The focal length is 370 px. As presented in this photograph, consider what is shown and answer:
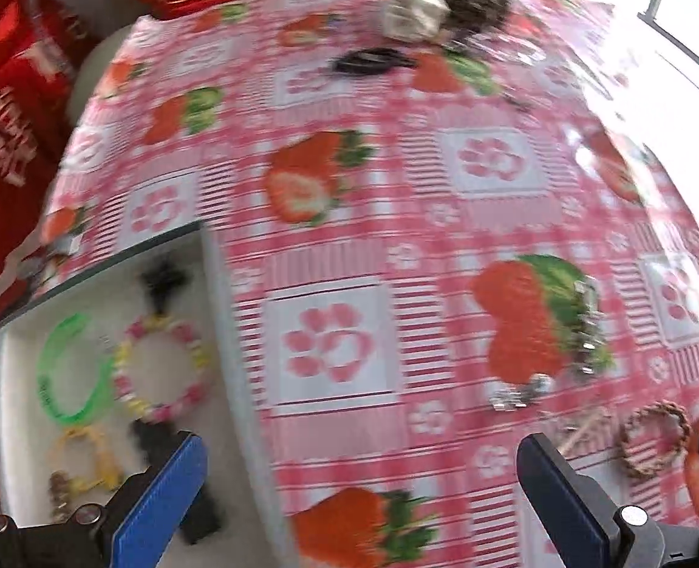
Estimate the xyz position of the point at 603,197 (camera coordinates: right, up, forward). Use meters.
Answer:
(0.191, 0.072, 0.234)

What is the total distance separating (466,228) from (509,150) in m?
0.087

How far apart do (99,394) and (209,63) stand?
36.4 cm

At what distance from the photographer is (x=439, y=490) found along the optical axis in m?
0.167

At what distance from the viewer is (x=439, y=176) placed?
0.816 ft

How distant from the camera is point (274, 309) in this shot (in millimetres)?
218

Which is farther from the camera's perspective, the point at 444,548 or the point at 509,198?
the point at 509,198

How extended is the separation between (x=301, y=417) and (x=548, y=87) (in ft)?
1.178

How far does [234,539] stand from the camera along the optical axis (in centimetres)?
15.8

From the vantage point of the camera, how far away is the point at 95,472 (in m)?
0.175

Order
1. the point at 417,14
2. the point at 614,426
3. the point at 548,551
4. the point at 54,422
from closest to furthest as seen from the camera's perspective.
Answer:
the point at 548,551
the point at 614,426
the point at 54,422
the point at 417,14

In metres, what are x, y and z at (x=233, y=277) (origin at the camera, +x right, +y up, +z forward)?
(-0.074, 0.005, 0.230)

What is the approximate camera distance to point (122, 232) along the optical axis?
0.857 feet

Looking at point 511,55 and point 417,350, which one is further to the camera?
point 511,55

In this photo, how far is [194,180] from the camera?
0.272 metres

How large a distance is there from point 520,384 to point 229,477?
16.7 cm

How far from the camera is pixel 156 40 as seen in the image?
414 mm

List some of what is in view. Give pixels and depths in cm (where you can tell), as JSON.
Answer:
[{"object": "white tray", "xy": [221, 341], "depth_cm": 17.4}, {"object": "black clip", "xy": [370, 61], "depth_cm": 30.5}, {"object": "beaded bracelet", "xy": [163, 368]}, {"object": "green bangle", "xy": [65, 373]}]
